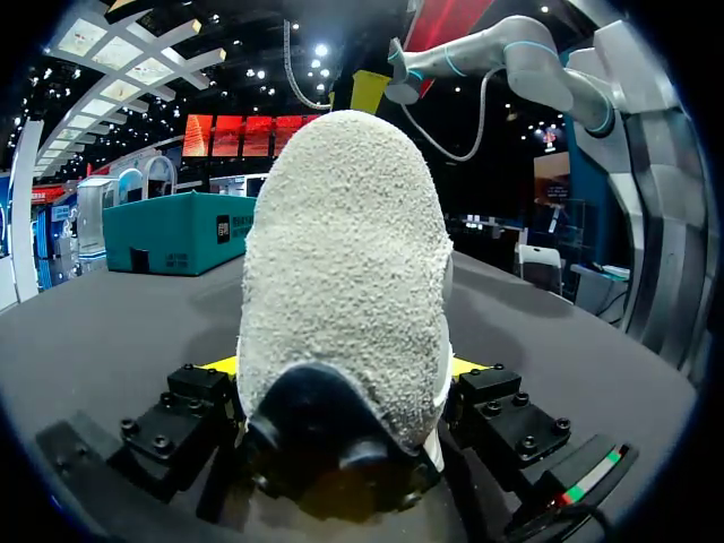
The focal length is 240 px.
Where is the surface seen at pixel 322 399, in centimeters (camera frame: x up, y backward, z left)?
(-2.8, -4.7, 0.7)

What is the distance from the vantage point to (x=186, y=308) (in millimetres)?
220

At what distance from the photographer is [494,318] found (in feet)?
0.760

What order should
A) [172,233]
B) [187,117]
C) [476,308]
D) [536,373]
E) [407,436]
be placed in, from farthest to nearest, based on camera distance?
1. [187,117]
2. [172,233]
3. [476,308]
4. [536,373]
5. [407,436]

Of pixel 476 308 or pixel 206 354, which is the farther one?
pixel 476 308

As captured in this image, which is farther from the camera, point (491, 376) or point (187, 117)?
point (187, 117)

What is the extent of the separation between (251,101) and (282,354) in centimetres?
603.5

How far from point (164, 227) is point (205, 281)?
0.132 meters

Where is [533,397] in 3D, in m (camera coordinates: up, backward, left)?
(-0.082, -0.106, -0.116)

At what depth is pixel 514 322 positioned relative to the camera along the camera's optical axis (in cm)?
21.8

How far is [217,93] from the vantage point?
363.6 centimetres

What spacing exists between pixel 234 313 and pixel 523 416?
0.249 meters

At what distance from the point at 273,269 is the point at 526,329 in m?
0.256

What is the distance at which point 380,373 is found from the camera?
51 millimetres

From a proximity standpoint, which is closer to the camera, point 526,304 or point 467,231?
point 526,304

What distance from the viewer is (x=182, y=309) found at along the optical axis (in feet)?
0.715

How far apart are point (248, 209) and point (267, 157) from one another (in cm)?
488.5

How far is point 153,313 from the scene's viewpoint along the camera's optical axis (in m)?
0.193

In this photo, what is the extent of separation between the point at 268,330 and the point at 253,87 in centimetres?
600.3

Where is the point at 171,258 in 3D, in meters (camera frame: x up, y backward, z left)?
(0.022, -0.328, 0.318)

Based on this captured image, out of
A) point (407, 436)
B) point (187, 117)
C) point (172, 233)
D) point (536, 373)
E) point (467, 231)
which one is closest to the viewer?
point (407, 436)

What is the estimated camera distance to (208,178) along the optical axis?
14.354 ft

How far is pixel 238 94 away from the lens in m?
3.875
